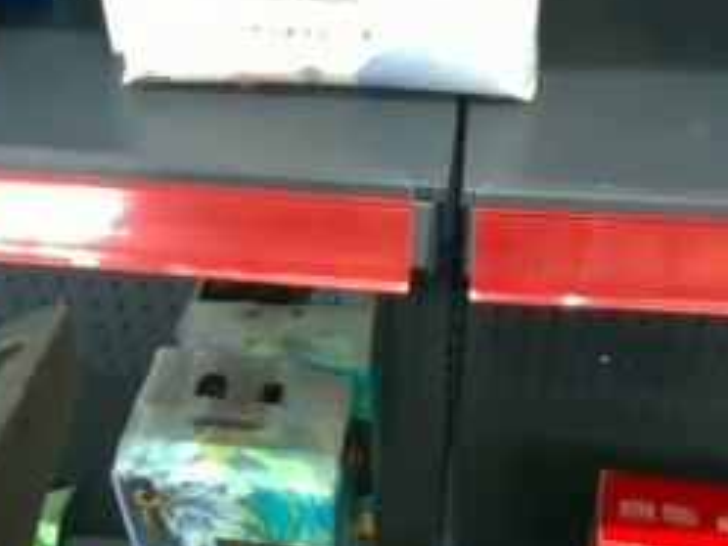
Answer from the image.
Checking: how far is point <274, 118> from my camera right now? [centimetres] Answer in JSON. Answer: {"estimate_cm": 45.8}
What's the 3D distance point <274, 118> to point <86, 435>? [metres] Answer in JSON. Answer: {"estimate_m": 0.447}
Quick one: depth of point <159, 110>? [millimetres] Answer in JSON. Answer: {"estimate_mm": 460}
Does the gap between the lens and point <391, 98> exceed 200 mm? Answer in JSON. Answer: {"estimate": true}
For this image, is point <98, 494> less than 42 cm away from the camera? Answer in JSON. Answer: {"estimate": false}
